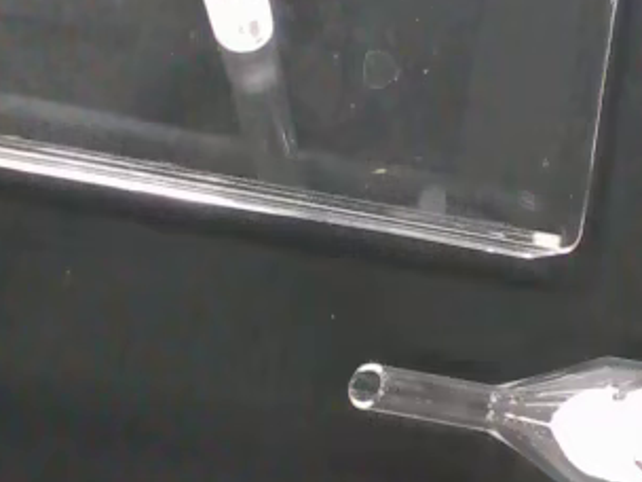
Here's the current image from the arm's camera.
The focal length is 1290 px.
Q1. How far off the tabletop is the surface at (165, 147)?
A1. 0.0 centimeters

